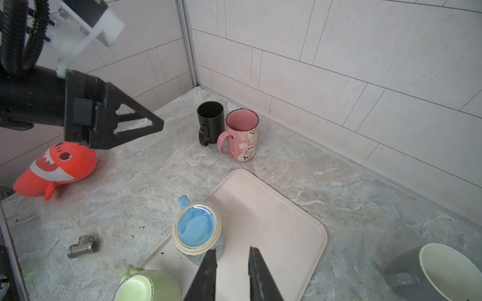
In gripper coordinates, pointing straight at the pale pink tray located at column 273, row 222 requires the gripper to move down.
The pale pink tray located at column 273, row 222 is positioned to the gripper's right.
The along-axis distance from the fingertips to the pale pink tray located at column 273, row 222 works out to 23.4 cm.
